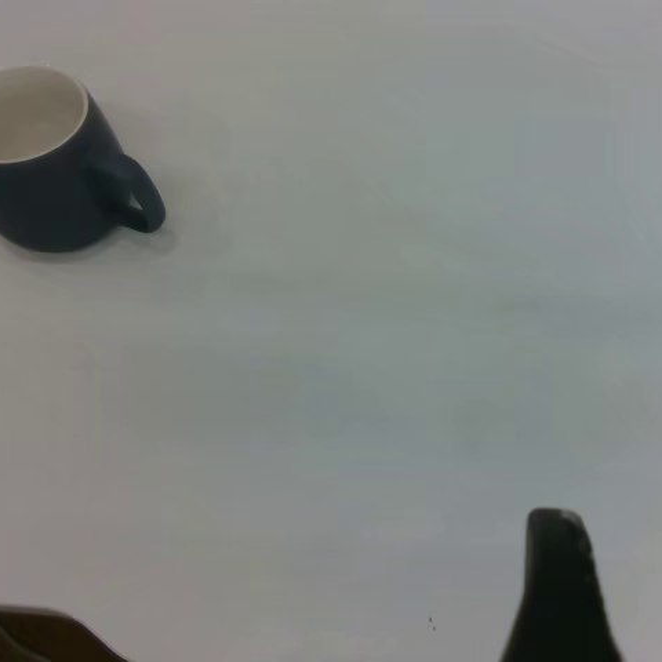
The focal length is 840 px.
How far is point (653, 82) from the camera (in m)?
0.64
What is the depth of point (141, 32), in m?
0.66
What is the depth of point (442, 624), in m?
0.45
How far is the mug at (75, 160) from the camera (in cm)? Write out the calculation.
Physical size ~ 11.0 cm
Edges: (75, 79), (75, 248)
Size in the image = 248 - 79 = 169 px
Distance = focal length * physical size / size in the image = 840 * 11.0 / 169 = 54.7 cm
